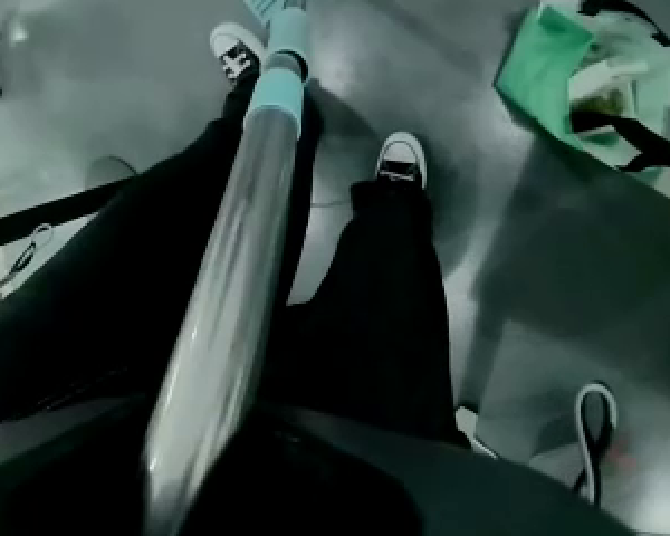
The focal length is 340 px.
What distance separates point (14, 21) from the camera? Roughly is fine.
around 0.91 m
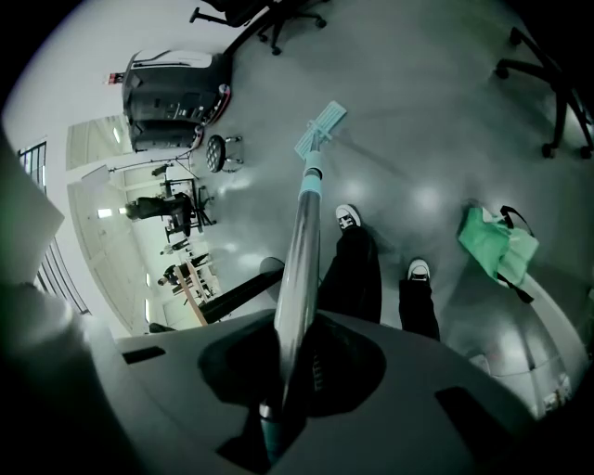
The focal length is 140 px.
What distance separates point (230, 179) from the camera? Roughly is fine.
around 1.36 m
